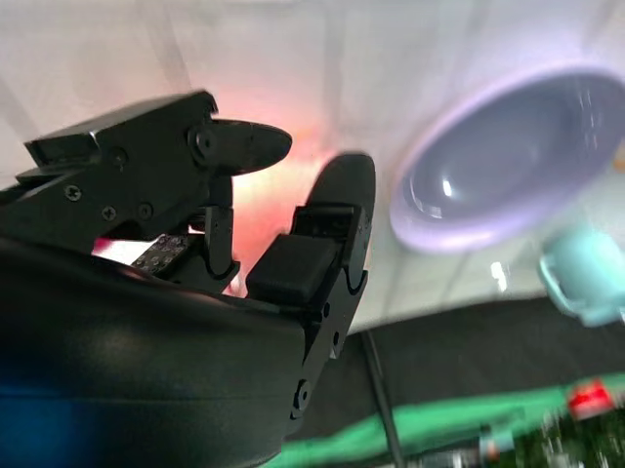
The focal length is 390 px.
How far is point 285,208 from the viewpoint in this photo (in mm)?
326

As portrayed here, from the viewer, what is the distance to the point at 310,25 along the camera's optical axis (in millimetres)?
210

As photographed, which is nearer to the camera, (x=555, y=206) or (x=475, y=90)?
(x=475, y=90)

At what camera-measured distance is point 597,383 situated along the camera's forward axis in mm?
889

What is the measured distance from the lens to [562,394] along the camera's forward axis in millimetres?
887

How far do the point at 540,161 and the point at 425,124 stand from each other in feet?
0.421

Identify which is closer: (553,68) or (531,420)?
(553,68)

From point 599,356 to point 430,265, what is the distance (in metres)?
0.743

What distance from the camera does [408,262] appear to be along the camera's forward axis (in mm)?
454

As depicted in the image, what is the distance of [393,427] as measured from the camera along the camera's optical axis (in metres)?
0.782

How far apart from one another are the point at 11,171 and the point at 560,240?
53.8 centimetres

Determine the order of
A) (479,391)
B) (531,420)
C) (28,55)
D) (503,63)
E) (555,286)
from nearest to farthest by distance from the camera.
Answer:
(28,55) < (503,63) < (555,286) < (479,391) < (531,420)

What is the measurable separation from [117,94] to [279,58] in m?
0.092

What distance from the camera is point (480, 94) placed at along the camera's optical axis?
0.254 m

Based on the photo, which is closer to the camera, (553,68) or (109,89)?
(109,89)

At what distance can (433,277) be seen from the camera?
50.4 centimetres

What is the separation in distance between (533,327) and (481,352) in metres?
0.156

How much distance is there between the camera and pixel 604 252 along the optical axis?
1.414ft

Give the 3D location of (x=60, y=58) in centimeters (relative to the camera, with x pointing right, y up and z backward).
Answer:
(-12.7, 8.9, -18.9)

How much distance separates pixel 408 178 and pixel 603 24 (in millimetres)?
163

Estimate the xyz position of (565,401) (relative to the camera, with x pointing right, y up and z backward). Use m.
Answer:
(0.620, -0.408, -0.942)

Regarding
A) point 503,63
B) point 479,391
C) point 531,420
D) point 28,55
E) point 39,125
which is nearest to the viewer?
point 28,55

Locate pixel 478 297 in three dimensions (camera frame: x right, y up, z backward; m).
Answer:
(0.257, -0.097, -0.605)
